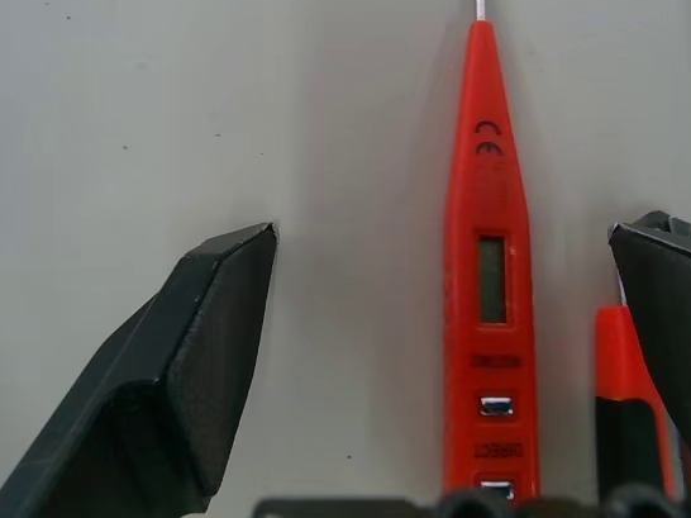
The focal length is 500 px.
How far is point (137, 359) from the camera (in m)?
0.061
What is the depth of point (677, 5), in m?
0.122
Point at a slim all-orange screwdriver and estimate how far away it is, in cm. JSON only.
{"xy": [487, 251], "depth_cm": 9.9}
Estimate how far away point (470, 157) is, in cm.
10.3
